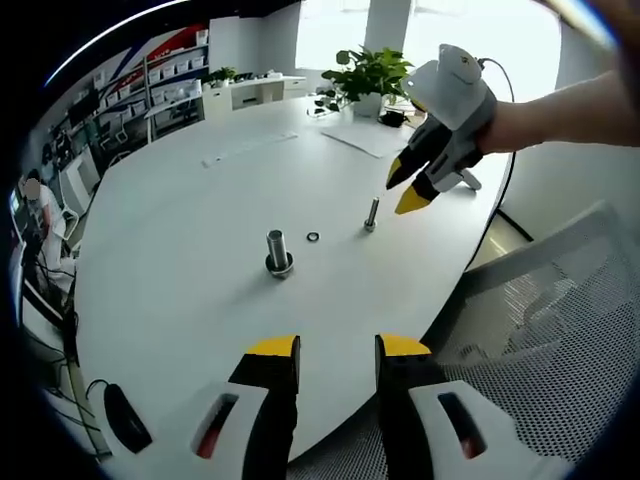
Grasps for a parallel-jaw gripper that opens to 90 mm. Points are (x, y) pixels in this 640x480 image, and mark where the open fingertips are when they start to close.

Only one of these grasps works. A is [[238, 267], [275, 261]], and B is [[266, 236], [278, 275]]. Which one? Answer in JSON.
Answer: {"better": "B", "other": "finger_hits_object"}

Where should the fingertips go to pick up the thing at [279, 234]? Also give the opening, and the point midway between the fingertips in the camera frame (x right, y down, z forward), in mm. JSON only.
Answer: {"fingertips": [[256, 254], [299, 250]], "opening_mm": 53, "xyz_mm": [-67, 11, 249]}

